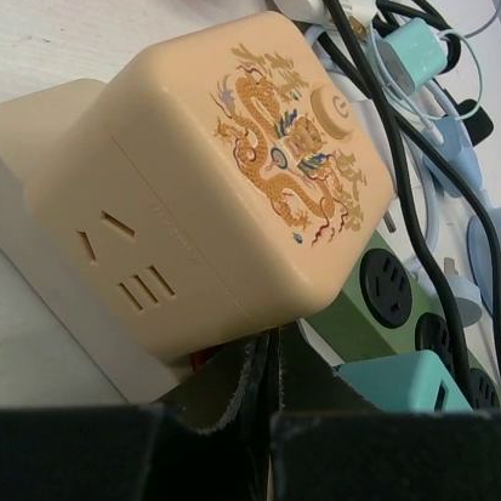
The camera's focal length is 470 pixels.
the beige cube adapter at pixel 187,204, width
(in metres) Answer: 0.053 metres.
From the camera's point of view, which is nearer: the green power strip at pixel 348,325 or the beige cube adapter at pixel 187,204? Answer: The beige cube adapter.
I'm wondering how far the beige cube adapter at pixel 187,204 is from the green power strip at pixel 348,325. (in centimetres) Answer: 14.0 centimetres.
